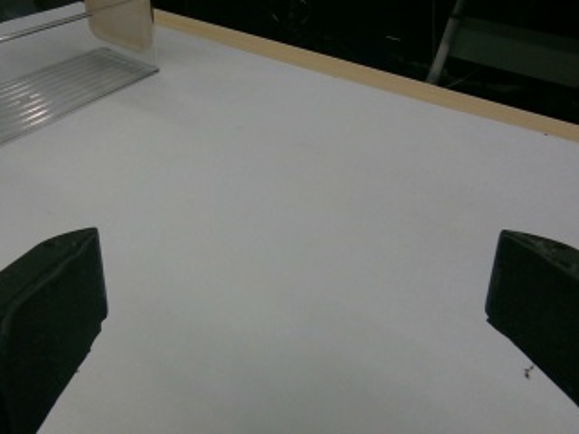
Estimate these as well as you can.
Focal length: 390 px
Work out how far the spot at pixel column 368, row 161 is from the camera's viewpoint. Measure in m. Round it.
0.31 m
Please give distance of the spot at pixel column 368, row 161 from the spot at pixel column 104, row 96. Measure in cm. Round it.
25 cm
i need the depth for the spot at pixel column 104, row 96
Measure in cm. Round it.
35 cm
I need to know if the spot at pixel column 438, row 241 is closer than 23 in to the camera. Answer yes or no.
yes
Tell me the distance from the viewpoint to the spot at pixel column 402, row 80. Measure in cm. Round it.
48 cm
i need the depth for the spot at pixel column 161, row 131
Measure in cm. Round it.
32 cm
